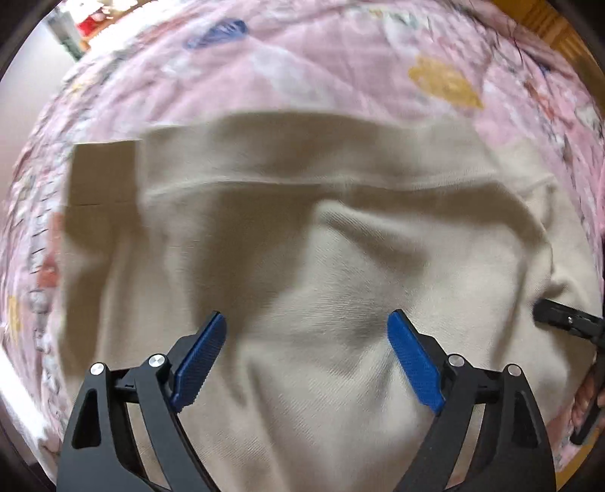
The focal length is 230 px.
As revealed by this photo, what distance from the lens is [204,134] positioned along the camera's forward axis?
140 millimetres

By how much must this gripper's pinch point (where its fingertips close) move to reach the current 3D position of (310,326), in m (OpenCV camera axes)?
(0.005, 0.013, 0.010)

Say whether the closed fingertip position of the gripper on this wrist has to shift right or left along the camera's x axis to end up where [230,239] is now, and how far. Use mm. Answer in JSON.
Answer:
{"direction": "left", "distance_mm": 48}

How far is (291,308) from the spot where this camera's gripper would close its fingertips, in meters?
0.02

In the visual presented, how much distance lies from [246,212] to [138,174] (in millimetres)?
106

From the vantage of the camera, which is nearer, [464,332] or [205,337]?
[205,337]

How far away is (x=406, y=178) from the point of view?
0.14 metres

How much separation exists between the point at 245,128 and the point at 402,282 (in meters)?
0.15

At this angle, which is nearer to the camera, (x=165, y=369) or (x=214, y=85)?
(x=165, y=369)

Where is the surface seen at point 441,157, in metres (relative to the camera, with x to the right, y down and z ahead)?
(0.101, -0.068, 0.138)

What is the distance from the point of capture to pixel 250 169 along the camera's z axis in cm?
14.4

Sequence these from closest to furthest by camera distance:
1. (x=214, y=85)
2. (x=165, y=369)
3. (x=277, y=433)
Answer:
(x=165, y=369) → (x=277, y=433) → (x=214, y=85)

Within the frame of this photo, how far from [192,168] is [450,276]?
0.20 meters

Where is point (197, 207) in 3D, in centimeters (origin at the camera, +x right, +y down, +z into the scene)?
(-7.1, -2.9, 14.3)

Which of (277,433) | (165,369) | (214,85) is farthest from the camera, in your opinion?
(214,85)

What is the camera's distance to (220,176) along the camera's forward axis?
0.14m

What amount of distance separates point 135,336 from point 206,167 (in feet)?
0.48

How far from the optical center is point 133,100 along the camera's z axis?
0.668 ft

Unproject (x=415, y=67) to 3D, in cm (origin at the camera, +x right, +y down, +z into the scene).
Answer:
(14.4, -23.5, 20.3)

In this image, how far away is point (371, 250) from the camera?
145mm

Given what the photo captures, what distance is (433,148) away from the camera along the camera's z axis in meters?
0.14

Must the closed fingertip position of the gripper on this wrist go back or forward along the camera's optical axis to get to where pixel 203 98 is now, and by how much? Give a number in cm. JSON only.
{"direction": "forward", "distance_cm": 6.3}

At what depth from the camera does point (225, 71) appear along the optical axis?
204 millimetres

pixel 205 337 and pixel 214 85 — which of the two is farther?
pixel 214 85

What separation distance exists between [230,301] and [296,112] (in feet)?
0.44

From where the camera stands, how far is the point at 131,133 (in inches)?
7.46

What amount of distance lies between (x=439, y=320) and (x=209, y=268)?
0.16 meters
